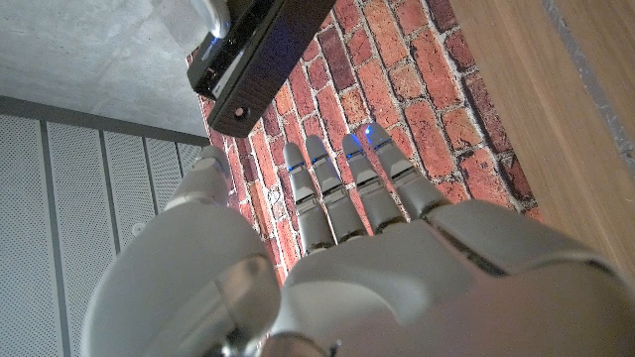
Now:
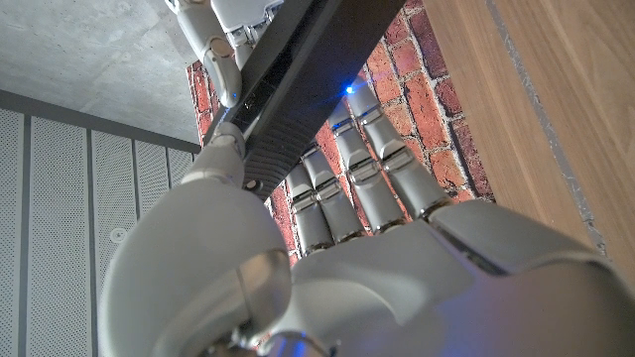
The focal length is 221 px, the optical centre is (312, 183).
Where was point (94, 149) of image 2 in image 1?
[108, 149]
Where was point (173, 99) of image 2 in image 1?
[176, 92]
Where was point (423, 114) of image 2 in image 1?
[432, 72]
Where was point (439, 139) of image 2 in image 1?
[451, 97]
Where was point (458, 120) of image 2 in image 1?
[472, 74]
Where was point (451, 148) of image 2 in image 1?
[465, 105]
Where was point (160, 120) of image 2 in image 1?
[167, 115]
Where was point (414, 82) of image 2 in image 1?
[421, 39]
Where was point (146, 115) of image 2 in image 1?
[153, 111]
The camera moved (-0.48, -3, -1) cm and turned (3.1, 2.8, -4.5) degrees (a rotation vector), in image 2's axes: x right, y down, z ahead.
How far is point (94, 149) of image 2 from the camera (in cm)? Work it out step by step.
Same point in image 1: (108, 149)
Lens distortion: small
Without the rotation = (108, 149) rotated by (-3.1, -2.8, 4.5) degrees = (92, 143)
Shift in y = 143 - 149 = -6 px, too small to triangulate
Depth ≈ 112.4 cm
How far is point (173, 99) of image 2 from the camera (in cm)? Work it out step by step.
Same point in image 1: (176, 92)
Lens distortion: small, but non-square pixels can throw off triangulation
Depth ≈ 118.9 cm
